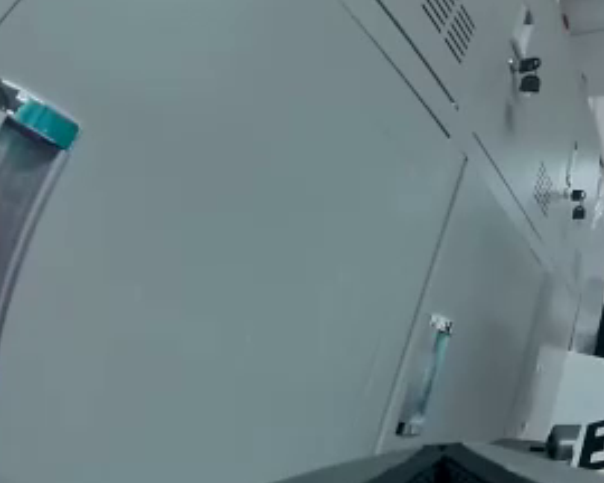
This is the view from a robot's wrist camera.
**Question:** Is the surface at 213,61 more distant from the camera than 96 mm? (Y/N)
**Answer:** Y

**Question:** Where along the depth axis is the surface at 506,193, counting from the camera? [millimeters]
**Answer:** I'd estimate 337 mm.

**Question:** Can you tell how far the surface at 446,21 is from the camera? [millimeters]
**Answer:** Its depth is about 260 mm.

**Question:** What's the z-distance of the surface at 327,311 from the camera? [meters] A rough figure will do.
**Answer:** About 0.21 m.

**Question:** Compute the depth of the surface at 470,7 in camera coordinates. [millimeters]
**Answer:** The camera is 281 mm from the surface at 470,7.

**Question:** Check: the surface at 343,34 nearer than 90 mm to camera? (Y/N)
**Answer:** N

